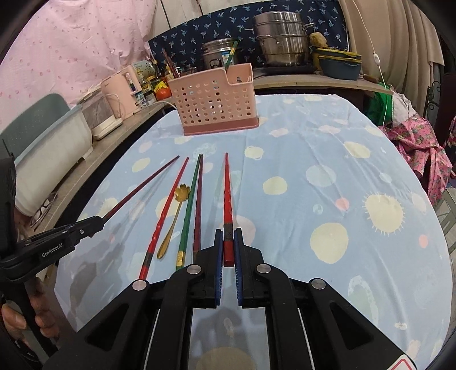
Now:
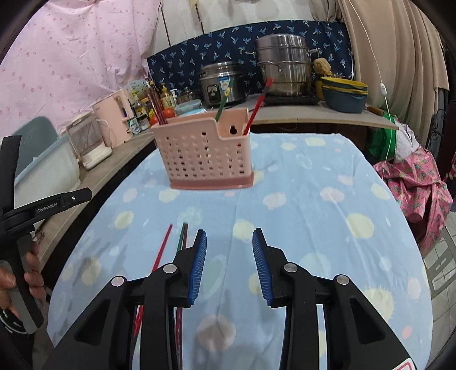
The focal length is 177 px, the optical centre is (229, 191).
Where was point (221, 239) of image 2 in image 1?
[234, 160]
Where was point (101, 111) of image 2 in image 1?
[110, 87]
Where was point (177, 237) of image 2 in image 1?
[194, 165]
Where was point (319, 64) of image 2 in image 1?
[315, 37]
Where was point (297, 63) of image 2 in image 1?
[294, 36]
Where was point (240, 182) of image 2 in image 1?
[247, 123]
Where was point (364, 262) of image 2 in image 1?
[365, 174]
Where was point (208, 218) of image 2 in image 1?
[221, 148]
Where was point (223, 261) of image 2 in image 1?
[238, 175]
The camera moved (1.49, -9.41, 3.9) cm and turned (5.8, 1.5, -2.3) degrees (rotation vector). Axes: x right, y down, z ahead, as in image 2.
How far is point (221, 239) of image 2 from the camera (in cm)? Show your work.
Same point in image 1: (234, 160)
Lens distortion: small
Without the rotation = (234, 160) rotated by (-5.8, -1.5, 2.3) degrees = (230, 178)
Parallax in y = 178 - 239 = -61 px
Pixels from centre = 178 - 191 = -13 px
Depth = (focal length · move down - pixels from centre · move ahead) / parallax = (177 · (-9.41) - (-13) · 3.9) / (-61) = (-1665.57 - (-50.7)) / (-61) = -1614.87 / (-61) = 26.5 cm
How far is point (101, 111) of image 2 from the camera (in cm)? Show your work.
Same point in image 1: (110, 87)
Lens distortion: too large to triangulate
Depth ≈ 56.0 cm
